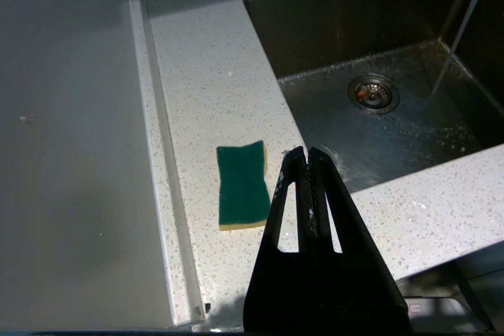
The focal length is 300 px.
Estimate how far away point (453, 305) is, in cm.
90.1
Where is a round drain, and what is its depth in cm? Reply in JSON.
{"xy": [372, 92], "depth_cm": 70.7}
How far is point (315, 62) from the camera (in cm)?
70.6
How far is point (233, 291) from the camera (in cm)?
29.3
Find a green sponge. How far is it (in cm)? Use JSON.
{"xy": [244, 199], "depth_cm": 32.9}
